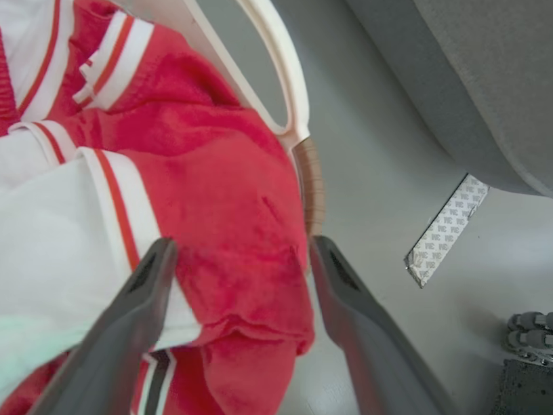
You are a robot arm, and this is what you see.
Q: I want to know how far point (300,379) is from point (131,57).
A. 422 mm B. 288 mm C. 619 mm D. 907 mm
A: B
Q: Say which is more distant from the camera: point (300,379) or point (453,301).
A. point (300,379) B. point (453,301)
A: B
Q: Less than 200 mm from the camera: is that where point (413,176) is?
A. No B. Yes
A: A
